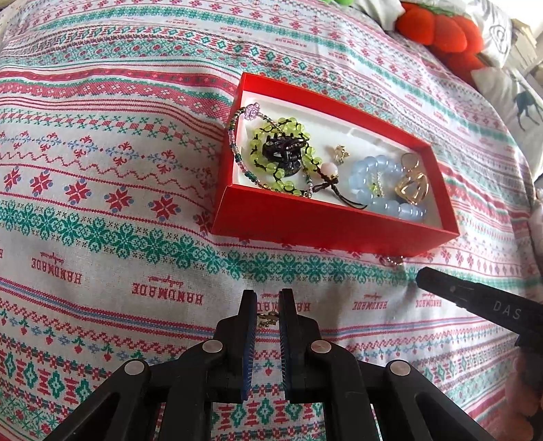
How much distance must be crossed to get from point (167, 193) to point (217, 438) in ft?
0.500

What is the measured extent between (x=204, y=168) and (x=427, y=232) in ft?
0.547

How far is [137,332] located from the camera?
0.116 m

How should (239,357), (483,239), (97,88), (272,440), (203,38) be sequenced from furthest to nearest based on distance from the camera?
1. (483,239)
2. (203,38)
3. (97,88)
4. (272,440)
5. (239,357)

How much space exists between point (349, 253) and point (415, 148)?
0.410 feet

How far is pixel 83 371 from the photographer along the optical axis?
0.092 m

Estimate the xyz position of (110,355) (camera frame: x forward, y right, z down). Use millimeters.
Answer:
(104, -91, 76)

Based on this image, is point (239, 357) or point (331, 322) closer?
point (239, 357)

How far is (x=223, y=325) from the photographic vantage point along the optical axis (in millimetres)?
90

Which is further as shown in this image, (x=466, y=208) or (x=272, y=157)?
(x=466, y=208)

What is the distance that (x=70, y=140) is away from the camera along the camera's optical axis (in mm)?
127

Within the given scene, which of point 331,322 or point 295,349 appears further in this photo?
point 331,322

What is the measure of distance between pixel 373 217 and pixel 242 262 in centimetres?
8.6

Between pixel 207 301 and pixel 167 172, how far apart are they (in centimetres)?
8.6

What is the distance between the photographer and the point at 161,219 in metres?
0.140

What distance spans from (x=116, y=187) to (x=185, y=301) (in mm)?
82

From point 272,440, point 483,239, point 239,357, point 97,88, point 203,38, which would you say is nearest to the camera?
point 239,357

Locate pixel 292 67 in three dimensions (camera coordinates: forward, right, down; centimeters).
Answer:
(23.7, 2.3, -16.9)

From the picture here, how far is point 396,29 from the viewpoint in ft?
1.707

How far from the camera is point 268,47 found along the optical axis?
0.239 meters

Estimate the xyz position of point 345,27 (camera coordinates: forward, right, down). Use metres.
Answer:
(0.302, 0.120, -0.315)

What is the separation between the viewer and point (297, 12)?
28.9 centimetres

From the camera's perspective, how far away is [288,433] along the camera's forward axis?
0.369ft
